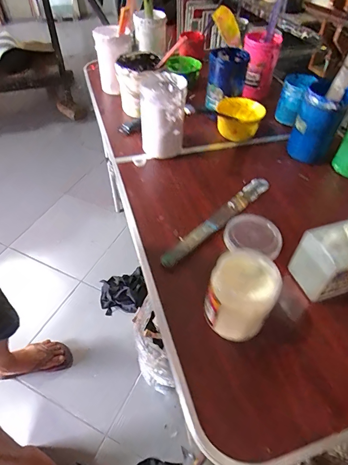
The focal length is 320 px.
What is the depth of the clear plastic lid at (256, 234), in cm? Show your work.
Endpoints: (224, 229), (282, 243)
Actual span ≈ 10.7 cm
Apparent span = √((282 - 224)² + (243 - 229)²) = 60 px
Distance from the camera = focal length · actual span / apparent span = 320 · 10.7 / 60 = 57.1 cm
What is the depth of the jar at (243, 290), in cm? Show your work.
Endpoints: (243, 248), (243, 342)
Actual span ≈ 12.7 cm
Apparent span = 342 - 248 = 94 px
Distance from the camera = focal length · actual span / apparent span = 320 · 12.7 / 94 = 43.2 cm
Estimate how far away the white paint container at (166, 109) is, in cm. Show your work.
Endpoints: (163, 71), (163, 159)
Actual span ≈ 19.3 cm
Apparent span = 159 - 71 = 88 px
Distance from the camera = focal length · actual span / apparent span = 320 · 19.3 / 88 = 70.2 cm
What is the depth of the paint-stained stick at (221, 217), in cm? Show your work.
Endpoints: (163, 266), (266, 180)
Actual span ≈ 25.0 cm
Apparent span = √((266 - 163)² + (266 - 180)²) = 134 px
Distance from the camera = focal length · actual span / apparent span = 320 · 25.0 / 134 = 59.7 cm
